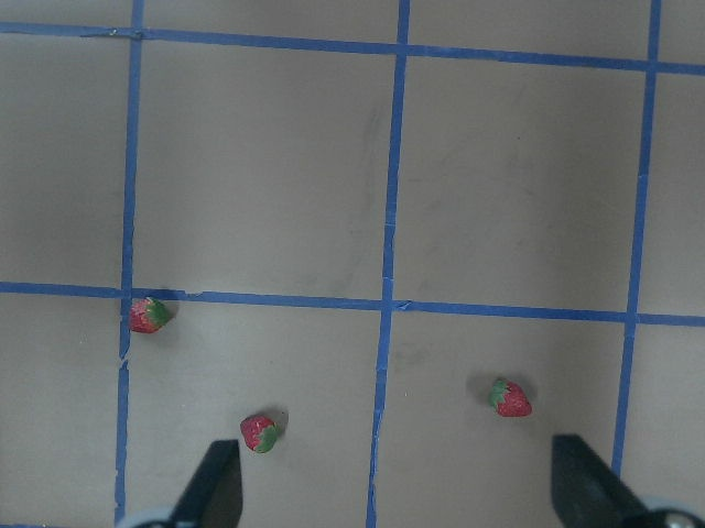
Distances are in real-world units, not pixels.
Distance of the spot at (594, 36) relative to the spot at (397, 190)? No need to be exact. Tell me briefly.
=> approx 9 inches
Say the depth of the spot at (224, 176). No need to be exact. Answer in a sentence.
=> The spot at (224, 176) sits about 19 inches away.
I'd like the distance from the camera to the spot at (286, 86). No need to be exact. Tell me briefly.
=> 18 inches.
does the camera sit more than 10 inches from the spot at (529, 458)
Return a boolean.
=> true
In this photo, does the spot at (603, 250) lie less than 30 inches from the point the shot was taken from? Return a boolean.
=> true
Find the distance between the spot at (594, 36) and the camera. No need to be exact. Tell me briefly.
=> Looks like 19 inches.
what depth is the spot at (518, 512) at
No need to be exact. Tell me briefly.
=> Around 20 inches.
